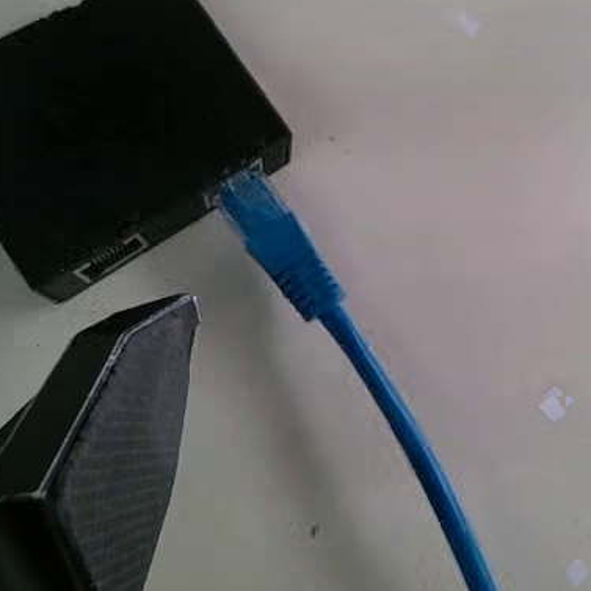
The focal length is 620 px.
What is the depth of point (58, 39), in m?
0.128
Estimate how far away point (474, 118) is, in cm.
15.7
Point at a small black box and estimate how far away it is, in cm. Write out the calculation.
Location: (88, 129)
Opposite edges: (39, 20), (171, 233)
Span in the image = sqrt((171 - 39)**2 + (233 - 20)**2) = 251 px
Actual span ~ 5.2 cm
Distance = focal length * actual span / span in the image = 620 * 5.2 / 251 = 12.8 cm
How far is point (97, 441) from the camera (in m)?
0.066
